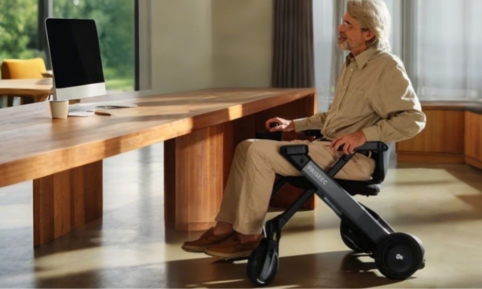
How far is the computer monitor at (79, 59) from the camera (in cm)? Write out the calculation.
Edges: (71, 18), (80, 99)
Physical span ~ 37.1 cm
Apparent span = sqrt((80 - 71)**2 + (99 - 18)**2) = 81 px
Focal length ~ 770 px
Distance from the camera = focal length * physical span / apparent span = 770 * 37.1 / 81 = 352.7 cm
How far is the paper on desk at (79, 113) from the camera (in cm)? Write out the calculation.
Edges: (68, 113), (94, 114)
Physical span ~ 11.0 cm
Apparent span = sqrt((94 - 68)**2 + (114 - 113)**2) = 26 px
Distance from the camera = focal length * physical span / apparent span = 770 * 11.0 / 26 = 325.8 cm
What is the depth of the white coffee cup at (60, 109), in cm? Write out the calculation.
Edges: (49, 109), (68, 109)
Physical span ~ 7.5 cm
Apparent span = 68 - 49 = 19 px
Distance from the camera = focal length * physical span / apparent span = 770 * 7.5 / 19 = 303.9 cm
